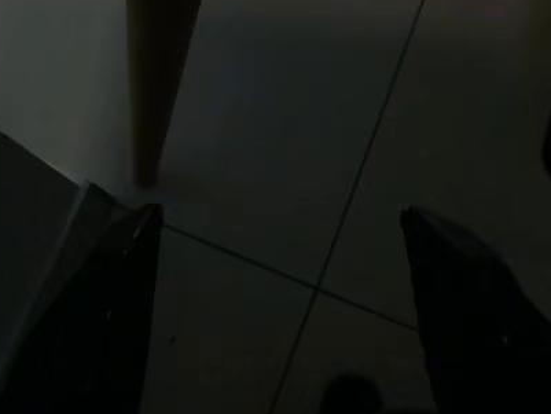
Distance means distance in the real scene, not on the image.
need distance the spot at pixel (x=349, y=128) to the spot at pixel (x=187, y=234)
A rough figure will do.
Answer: The estimated distance from the spot at pixel (x=187, y=234) to the spot at pixel (x=349, y=128) is 25 centimetres.
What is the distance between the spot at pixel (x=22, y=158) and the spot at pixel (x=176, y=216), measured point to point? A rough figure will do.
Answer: Taking depth into account, the spot at pixel (x=22, y=158) and the spot at pixel (x=176, y=216) are 26 centimetres apart.
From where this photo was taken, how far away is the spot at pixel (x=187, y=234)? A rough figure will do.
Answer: The estimated depth of the spot at pixel (x=187, y=234) from the camera is 71 centimetres.
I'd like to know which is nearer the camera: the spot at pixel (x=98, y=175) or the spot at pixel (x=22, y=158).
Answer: Between the spot at pixel (x=98, y=175) and the spot at pixel (x=22, y=158), the one more in the foreground is the spot at pixel (x=22, y=158).
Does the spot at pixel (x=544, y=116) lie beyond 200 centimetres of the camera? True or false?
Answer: False.
